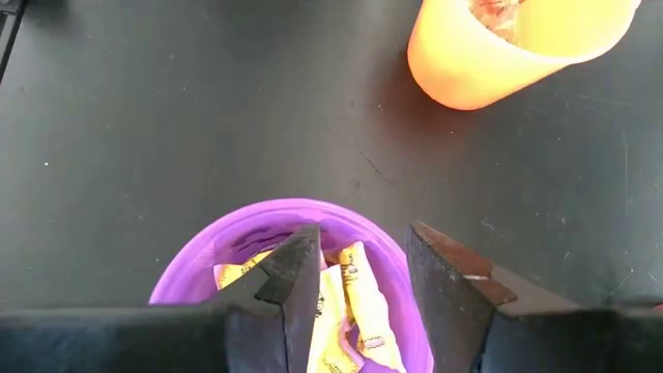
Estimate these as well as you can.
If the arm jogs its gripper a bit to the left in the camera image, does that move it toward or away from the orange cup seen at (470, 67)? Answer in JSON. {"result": "away from"}
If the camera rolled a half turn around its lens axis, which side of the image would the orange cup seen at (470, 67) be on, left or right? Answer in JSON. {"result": "left"}
